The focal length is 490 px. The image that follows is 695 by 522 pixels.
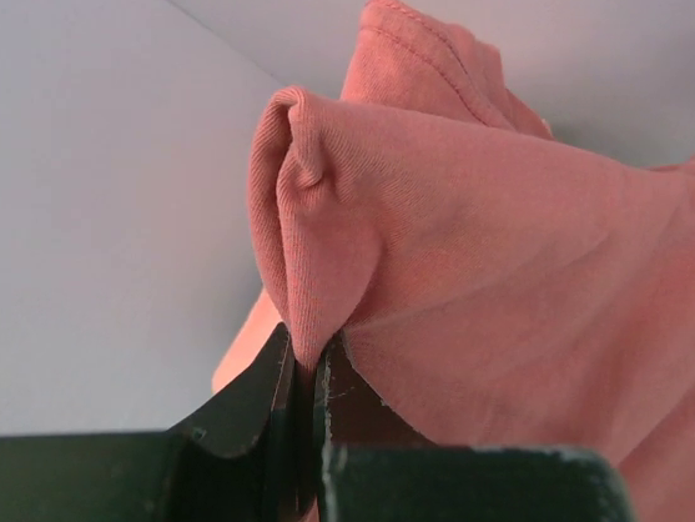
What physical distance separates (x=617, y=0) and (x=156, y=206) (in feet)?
1.163

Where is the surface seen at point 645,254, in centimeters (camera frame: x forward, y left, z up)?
(16.6, -10.1, 0.2)

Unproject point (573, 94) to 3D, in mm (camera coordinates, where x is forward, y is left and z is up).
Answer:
(256, -120, 88)

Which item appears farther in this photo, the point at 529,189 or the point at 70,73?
the point at 70,73

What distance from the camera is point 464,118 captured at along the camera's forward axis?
0.151 metres

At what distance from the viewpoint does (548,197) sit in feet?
0.470

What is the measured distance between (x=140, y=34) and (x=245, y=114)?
0.105 m

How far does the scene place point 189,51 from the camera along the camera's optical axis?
0.396 m

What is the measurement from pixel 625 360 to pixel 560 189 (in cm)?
6.6

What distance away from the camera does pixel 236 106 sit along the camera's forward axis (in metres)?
0.431

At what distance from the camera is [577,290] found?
15.7 cm

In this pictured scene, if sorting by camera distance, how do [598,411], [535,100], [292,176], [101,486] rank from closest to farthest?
[101,486], [292,176], [598,411], [535,100]

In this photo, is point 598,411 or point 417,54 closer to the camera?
point 417,54

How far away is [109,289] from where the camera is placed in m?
0.406

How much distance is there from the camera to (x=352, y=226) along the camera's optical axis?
11.7cm

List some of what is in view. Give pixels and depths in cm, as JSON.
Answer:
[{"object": "cloth", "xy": [518, 236], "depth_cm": 13.9}]

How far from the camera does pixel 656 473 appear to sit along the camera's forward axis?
17.1 cm

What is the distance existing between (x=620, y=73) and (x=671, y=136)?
5.4cm
